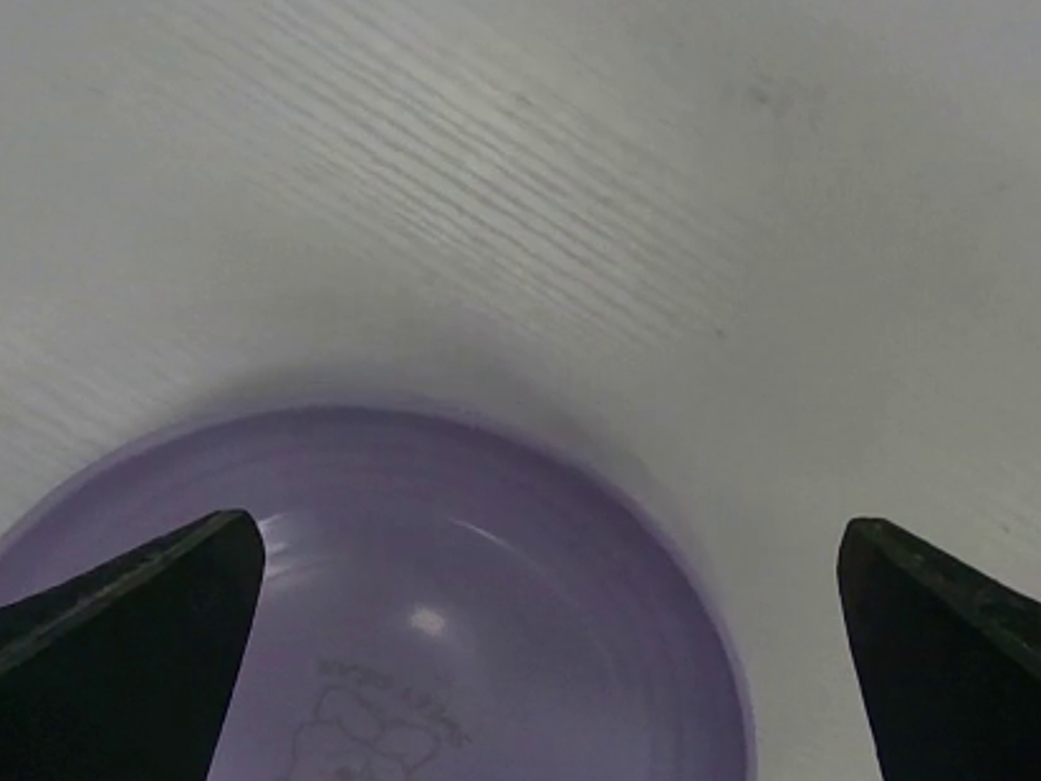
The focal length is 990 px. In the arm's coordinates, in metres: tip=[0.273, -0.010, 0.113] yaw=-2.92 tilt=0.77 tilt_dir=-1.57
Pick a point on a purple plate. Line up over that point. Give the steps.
Purple plate: at (481, 777)
Going straight down, the gripper lands at: (492, 447)
Gap right in the image ≈ -0.002 m
Gap up in the image ≈ -0.090 m
Image right, in the arm's axes = (cos(yaw), sin(yaw)) = (cos(-2.92), sin(-2.92)) = (-0.976, -0.220)
Image up, in the arm's axes = (-sin(yaw), cos(yaw)) = (0.220, -0.976)
Move = gap right × image right + gap up × image up = -0.002 × (-0.976, -0.220) + (-0.090) × (0.220, -0.976) = (-0.018, 0.088) m
Target = tip + move = (0.273, -0.010) + (-0.018, 0.088) = (0.255, 0.078) m
Length of the move = √((-0.018)² + 0.088²) = 0.090 m
Lined up before moving (within 0.02 m)? 0.090 ≥ 0.02, so no
